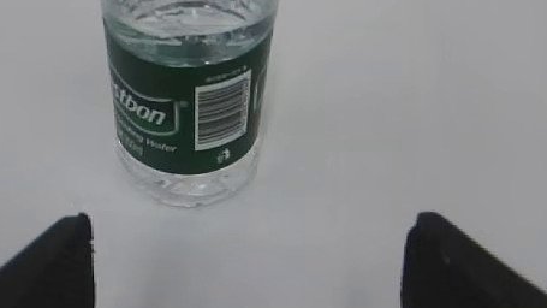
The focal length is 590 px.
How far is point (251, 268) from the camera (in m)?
0.220
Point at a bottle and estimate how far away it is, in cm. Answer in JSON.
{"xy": [173, 135], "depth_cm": 20.2}
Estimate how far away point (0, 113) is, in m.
0.270
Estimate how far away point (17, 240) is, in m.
0.223
